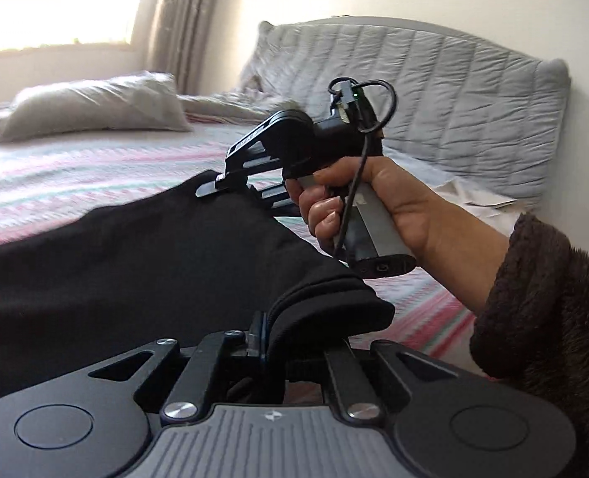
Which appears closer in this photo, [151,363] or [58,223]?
[151,363]

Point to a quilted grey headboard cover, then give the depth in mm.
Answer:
[428,89], 1095 mm

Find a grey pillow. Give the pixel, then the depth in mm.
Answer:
[95,106], 671 mm

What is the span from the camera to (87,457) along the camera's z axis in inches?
1.45

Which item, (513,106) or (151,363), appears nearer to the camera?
(151,363)

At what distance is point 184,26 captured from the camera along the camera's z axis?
1.935m

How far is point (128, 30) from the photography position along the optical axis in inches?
67.88

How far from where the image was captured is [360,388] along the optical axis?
68 mm

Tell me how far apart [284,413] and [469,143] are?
1192 millimetres

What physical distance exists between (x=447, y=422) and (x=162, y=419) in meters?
0.061

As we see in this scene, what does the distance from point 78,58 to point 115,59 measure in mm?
296

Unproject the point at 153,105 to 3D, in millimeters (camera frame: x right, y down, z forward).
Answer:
(-407, -394, 782)

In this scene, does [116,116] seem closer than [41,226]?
No

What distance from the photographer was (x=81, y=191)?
341mm

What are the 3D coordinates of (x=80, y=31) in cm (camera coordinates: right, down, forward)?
(-155.2, -157.0, 149.5)

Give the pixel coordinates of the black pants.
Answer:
(124,264)

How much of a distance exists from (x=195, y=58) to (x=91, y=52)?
85.0 centimetres

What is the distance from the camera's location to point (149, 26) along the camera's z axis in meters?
1.789

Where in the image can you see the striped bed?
(53, 181)

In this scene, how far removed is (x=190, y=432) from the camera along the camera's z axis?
51 mm

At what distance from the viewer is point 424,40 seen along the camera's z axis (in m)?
1.073
